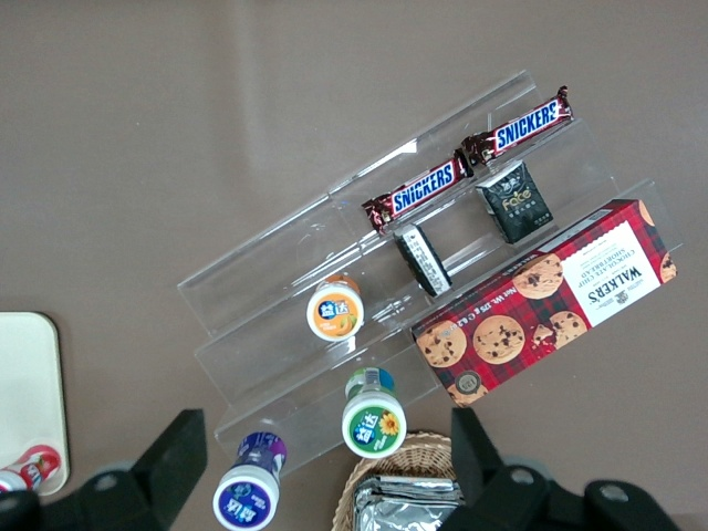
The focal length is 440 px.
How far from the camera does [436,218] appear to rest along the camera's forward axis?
1.921ft

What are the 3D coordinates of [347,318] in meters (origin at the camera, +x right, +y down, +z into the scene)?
(-0.012, 0.050, 0.395)

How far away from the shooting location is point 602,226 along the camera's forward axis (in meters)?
0.400

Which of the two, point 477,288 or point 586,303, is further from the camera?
point 477,288

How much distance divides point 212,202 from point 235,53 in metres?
0.188

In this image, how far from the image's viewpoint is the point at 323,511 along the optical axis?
24.53 inches

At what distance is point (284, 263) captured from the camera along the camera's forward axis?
0.580m

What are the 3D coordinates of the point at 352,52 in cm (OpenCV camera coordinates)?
(-1.1, -26.3, 55.2)

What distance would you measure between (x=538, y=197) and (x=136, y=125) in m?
0.489

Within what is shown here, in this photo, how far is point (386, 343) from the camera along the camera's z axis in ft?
1.518

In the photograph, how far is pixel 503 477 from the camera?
10.0cm

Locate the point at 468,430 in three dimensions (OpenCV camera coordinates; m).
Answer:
(0.030, 0.047, 0.122)

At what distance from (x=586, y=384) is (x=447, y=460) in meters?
0.219

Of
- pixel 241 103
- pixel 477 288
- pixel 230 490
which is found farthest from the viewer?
pixel 241 103

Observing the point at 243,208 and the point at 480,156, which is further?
the point at 243,208

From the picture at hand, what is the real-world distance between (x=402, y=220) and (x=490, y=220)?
16.6 centimetres

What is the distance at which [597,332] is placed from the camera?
59.9cm

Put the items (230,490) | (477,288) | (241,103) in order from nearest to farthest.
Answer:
(230,490) < (477,288) < (241,103)

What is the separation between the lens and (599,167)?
0.574 metres

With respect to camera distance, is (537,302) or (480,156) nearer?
(537,302)

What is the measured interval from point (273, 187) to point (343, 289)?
0.236 metres

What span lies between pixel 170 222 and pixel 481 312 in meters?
0.406

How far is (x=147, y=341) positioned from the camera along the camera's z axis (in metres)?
0.593
